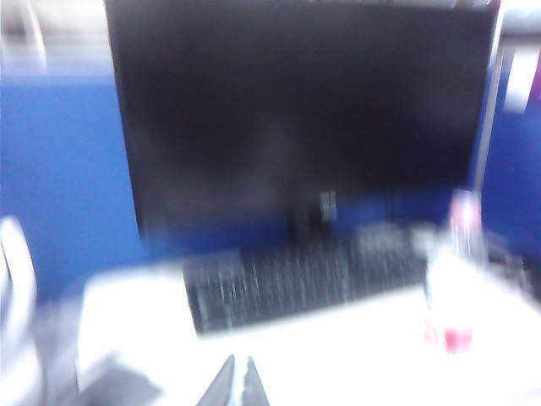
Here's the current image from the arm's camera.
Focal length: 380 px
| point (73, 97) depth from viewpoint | 58.1 cm |
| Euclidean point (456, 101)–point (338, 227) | 35.4 cm |
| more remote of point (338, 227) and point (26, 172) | point (338, 227) |
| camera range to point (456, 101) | 67.9 cm |
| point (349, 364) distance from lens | 48.1 cm |
